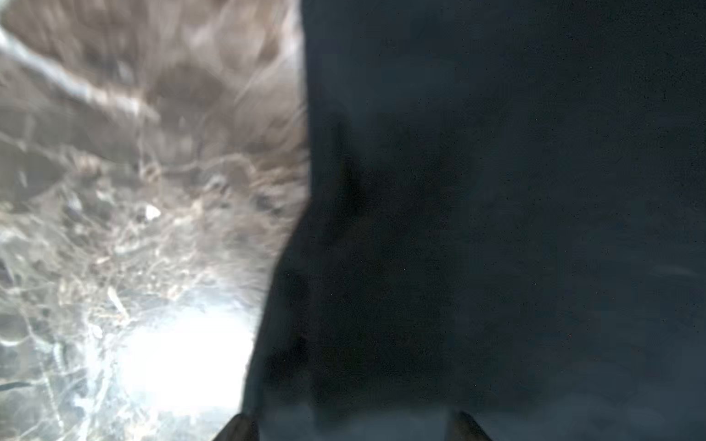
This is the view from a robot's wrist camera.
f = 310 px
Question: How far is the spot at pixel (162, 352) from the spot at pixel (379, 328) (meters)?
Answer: approx. 0.075 meters

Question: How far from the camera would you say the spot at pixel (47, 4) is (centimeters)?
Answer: approx. 8.4 centimeters

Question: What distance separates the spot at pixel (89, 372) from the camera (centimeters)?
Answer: approx. 10.2 centimeters

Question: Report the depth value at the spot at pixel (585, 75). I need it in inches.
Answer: approx. 3.6 inches

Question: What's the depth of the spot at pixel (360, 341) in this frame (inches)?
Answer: approx. 4.0 inches

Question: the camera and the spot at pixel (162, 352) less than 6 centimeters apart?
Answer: no

